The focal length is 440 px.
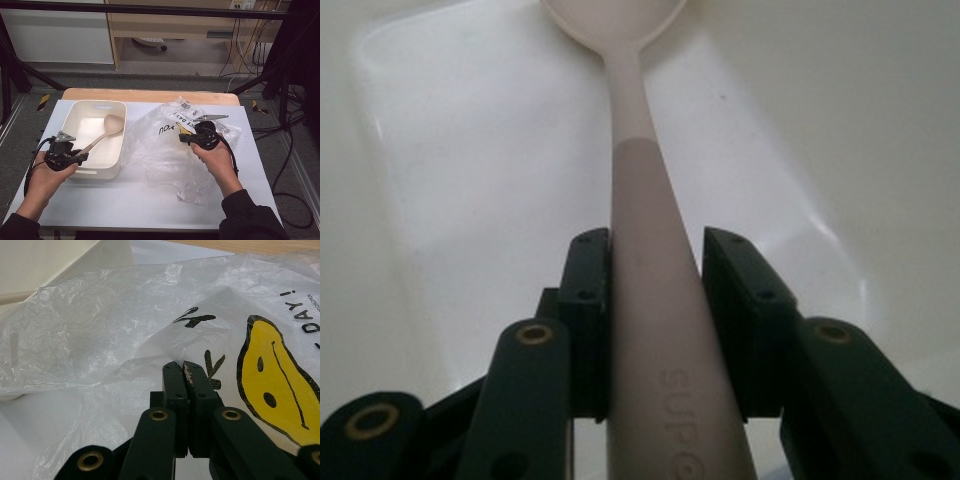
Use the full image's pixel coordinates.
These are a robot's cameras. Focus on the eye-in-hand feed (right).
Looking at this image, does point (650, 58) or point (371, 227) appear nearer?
point (371, 227)

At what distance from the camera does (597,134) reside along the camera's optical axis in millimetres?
211

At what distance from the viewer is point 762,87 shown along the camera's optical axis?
214 mm

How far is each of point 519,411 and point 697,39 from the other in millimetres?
232

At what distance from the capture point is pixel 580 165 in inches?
8.02

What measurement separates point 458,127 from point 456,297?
86mm

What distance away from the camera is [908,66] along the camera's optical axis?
0.151 meters

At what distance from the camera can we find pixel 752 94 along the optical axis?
0.726 ft

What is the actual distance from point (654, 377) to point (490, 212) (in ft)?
0.469

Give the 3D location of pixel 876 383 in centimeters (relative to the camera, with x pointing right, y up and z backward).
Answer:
(3.2, -1.9, -6.0)

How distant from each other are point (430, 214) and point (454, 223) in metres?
0.012

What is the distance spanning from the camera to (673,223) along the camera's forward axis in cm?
10.6

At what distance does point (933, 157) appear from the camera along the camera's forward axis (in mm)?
152

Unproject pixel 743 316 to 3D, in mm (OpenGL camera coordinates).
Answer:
(18, -13, -77)

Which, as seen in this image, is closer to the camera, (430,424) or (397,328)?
(430,424)

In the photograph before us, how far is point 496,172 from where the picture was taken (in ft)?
0.651
